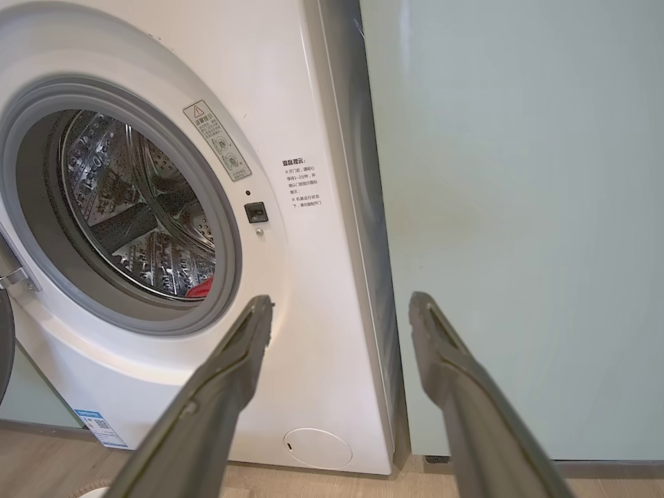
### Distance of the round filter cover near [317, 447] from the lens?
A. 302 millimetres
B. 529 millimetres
B

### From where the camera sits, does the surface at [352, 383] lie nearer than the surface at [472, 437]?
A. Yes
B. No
B

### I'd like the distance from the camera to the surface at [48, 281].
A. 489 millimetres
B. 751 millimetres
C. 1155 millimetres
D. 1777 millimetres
A

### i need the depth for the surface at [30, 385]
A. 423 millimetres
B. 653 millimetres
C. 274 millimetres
B

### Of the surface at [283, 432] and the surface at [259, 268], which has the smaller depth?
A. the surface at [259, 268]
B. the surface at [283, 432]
A

